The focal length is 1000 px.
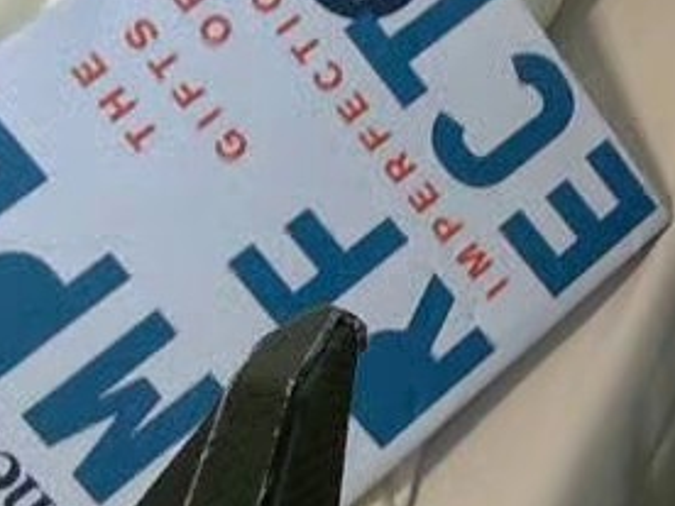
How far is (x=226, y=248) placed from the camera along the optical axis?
0.799 feet

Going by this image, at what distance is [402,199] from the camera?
23.8 cm

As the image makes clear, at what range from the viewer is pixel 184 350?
244 millimetres

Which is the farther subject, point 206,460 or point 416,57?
point 416,57

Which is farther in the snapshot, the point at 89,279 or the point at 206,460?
the point at 89,279

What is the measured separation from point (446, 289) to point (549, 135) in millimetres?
45

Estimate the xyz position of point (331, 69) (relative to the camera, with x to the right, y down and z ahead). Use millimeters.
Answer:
(-1, -44, 241)

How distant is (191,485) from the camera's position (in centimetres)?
8.1

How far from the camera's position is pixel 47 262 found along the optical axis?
248 mm

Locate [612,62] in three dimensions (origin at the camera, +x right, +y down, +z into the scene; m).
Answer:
(0.077, -0.054, 0.275)

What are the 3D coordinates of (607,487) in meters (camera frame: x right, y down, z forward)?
(0.065, 0.057, 0.237)

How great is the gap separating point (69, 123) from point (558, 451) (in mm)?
139

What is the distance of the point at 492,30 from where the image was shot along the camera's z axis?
9.40 inches

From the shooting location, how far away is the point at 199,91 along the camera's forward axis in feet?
0.805

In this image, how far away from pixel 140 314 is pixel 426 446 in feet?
0.244

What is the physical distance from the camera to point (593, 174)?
240mm

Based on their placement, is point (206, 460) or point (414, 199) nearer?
point (206, 460)

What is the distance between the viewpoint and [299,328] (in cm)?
10.1

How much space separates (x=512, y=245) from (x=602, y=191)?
0.089 feet

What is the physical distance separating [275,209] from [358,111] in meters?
0.030

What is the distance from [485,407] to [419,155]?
63mm
